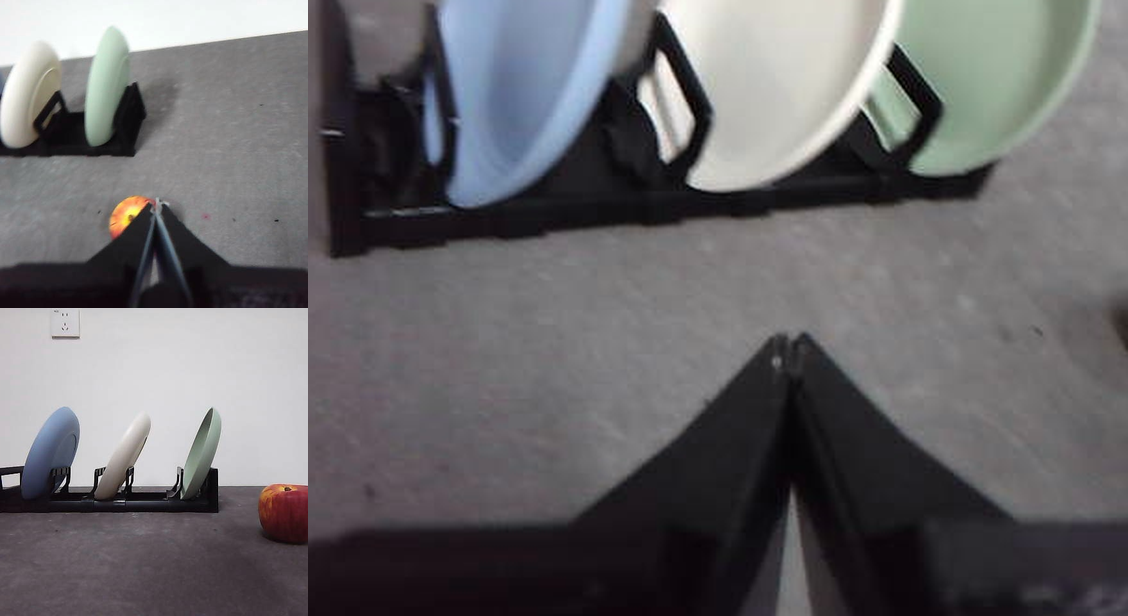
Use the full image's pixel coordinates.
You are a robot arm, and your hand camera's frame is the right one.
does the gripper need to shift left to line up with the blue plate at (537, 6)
yes
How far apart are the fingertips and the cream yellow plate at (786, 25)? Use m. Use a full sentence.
The gap between the jaw tips and the cream yellow plate at (786, 25) is about 0.401 m.
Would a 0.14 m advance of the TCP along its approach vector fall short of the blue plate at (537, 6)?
yes
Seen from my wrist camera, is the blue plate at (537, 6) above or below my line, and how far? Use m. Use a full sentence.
Looking through the wrist camera, the vertical separation between the gripper's forward line and the blue plate at (537, 6) is 0.006 m up.
